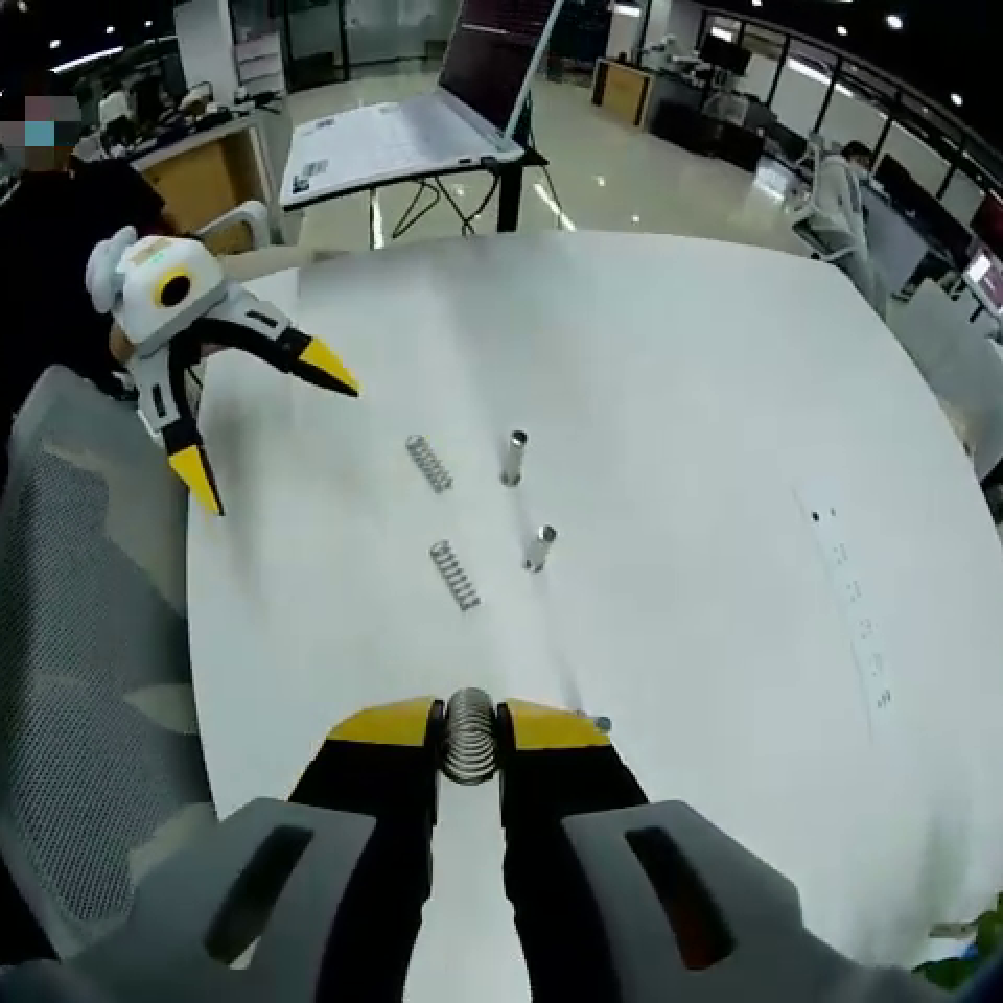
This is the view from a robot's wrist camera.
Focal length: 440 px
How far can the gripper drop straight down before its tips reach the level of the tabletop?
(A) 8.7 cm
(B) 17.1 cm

(B) 17.1 cm

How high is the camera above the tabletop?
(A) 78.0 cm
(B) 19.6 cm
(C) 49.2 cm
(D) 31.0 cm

(D) 31.0 cm

